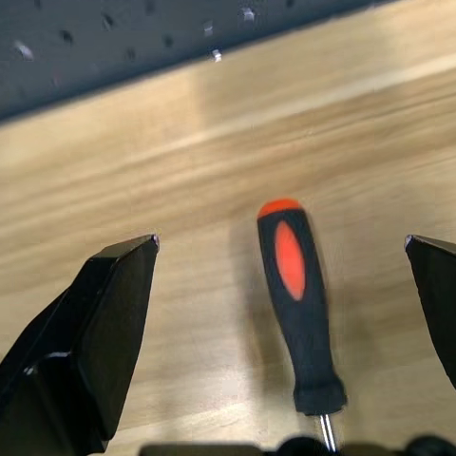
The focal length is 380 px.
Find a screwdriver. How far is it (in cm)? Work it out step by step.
Pixel: (296, 294)
Endpoints: (282, 330), (328, 321)
Apparent span = √((328 − 282)² + (330 − 321)²) = 47 px
True span ≈ 2.0 cm
Depth = focal length × true span ÷ apparent span = 380 × 2.0 ÷ 47 = 16.2 cm
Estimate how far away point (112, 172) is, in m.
0.219
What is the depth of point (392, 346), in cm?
16.1
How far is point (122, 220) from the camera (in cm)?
20.7
